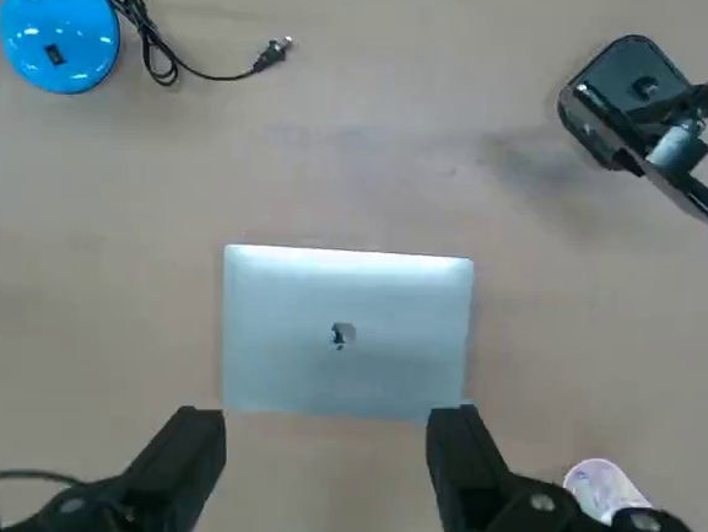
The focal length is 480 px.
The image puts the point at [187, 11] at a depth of 55.5 cm.
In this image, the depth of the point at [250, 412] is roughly 61.8 cm.
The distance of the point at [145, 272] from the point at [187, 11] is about 31.7 cm.
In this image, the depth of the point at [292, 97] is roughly 56.3 cm.
